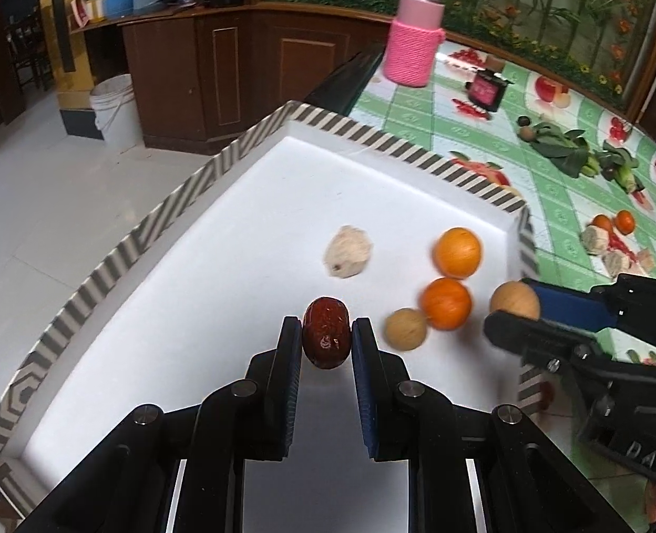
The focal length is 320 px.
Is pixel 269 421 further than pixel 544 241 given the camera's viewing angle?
No

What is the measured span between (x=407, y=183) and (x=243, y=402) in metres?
0.232

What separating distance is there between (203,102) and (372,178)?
1.328 m

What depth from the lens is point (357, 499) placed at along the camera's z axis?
12.3 cm

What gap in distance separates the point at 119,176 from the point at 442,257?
5.409ft

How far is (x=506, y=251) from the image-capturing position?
238 millimetres

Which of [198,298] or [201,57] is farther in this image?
[201,57]

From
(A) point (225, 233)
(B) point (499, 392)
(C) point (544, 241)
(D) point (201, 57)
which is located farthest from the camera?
(D) point (201, 57)

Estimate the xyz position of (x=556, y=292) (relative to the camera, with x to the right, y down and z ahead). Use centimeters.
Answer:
(11.1, 1.4, 12.9)

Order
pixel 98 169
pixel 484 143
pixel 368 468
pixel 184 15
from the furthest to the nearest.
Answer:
pixel 98 169 > pixel 184 15 > pixel 484 143 > pixel 368 468

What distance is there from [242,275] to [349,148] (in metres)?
0.148

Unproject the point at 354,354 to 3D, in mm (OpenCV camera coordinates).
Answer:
(9, 30, 106)

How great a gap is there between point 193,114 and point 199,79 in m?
0.191

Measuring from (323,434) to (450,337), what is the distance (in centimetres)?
9.4

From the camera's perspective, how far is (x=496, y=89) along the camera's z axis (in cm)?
40.1

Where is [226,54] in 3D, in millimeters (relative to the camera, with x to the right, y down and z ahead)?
(-433, -899, 1120)

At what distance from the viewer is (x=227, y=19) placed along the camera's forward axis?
98.3cm

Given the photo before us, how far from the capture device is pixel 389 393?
0.080 metres

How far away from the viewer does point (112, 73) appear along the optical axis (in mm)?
1315

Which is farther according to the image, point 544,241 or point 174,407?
point 544,241

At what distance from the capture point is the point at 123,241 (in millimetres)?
137

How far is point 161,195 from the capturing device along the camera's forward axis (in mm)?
1276

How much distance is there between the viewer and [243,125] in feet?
4.798
